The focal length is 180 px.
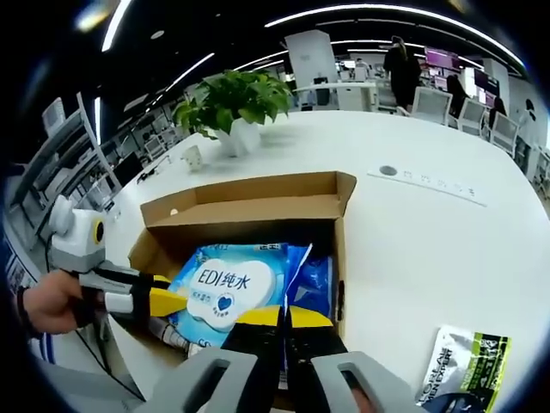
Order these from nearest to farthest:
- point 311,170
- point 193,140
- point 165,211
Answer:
point 165,211 < point 311,170 < point 193,140

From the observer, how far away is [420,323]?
134mm

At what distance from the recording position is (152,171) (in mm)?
854

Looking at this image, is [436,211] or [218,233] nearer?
[218,233]

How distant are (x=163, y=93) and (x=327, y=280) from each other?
264.63 inches

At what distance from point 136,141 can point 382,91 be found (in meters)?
6.282

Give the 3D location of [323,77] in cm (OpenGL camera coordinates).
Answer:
(110.5, 396.9, -375.2)

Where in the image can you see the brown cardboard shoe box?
(249,215)

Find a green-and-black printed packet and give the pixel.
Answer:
[464, 366]

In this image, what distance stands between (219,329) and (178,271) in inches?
7.82

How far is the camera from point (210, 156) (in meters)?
0.681

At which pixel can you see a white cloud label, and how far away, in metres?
[225, 286], 0.147 metres

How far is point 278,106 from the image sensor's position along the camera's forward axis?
0.456 meters

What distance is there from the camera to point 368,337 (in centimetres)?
14.7

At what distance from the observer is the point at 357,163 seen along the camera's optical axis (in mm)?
380

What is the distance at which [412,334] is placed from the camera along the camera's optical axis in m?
0.130

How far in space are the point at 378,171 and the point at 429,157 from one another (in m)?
0.188

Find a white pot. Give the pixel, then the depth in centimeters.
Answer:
[241,138], 52.6 centimeters

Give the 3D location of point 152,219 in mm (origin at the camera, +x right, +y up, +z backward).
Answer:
(-221, 3, -251)

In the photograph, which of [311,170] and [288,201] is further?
[311,170]

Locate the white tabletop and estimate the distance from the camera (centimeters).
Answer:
[412,232], 21.9 centimeters

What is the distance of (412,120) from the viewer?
56.1 centimetres
